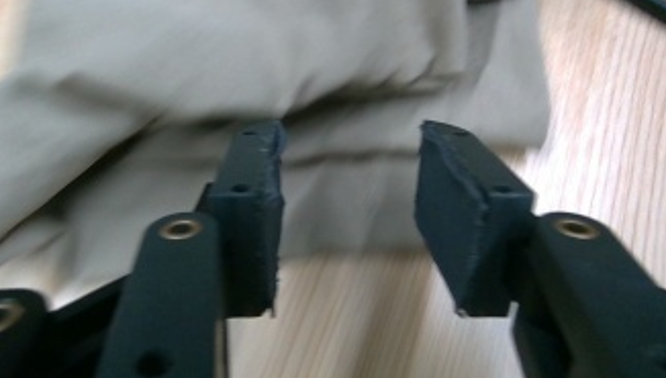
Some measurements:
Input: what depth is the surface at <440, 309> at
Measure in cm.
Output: 11.3 cm
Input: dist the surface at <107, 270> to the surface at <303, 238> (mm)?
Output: 48 mm
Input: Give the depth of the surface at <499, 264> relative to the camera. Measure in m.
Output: 0.078 m
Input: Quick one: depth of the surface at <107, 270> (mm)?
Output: 105 mm
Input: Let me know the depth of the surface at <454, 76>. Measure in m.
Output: 0.118 m
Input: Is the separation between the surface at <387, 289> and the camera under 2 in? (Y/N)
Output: N
